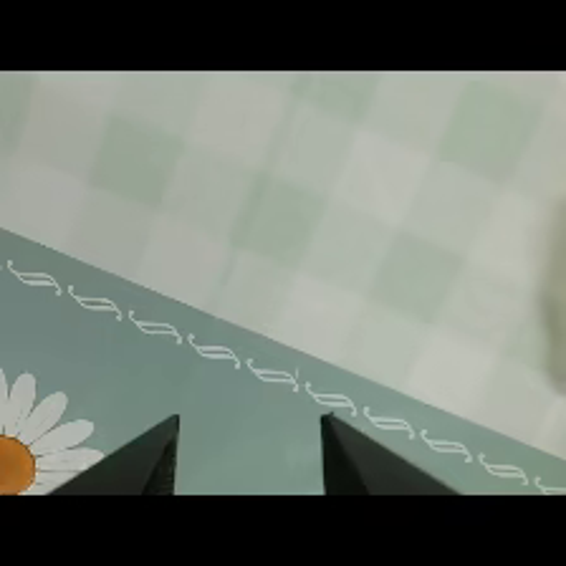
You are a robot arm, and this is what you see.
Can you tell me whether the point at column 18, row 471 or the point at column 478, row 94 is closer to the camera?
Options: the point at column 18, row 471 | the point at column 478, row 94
the point at column 478, row 94

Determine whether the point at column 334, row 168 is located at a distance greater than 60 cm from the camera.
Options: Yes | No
No

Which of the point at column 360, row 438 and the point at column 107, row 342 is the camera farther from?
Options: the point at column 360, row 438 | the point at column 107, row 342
the point at column 107, row 342

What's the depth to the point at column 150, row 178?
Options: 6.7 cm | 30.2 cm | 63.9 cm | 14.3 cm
30.2 cm

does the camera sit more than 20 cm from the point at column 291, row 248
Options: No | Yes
Yes

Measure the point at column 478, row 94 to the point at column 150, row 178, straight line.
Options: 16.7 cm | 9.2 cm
16.7 cm

